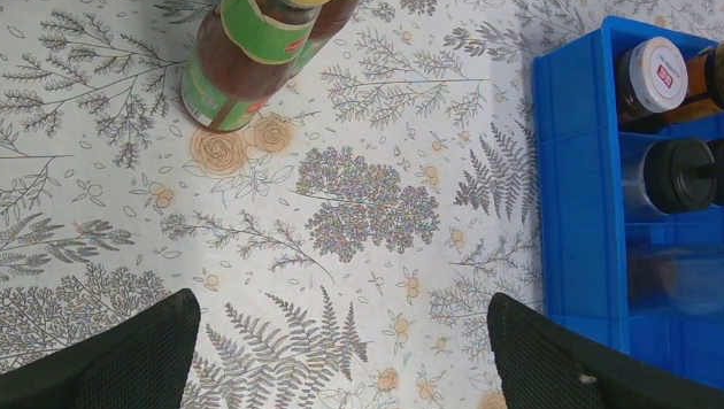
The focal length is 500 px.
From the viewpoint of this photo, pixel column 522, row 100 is 0.483 meters away.
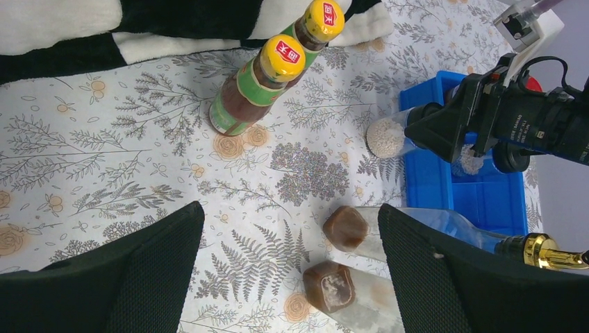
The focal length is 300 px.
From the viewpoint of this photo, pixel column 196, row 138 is 0.368 meters away.
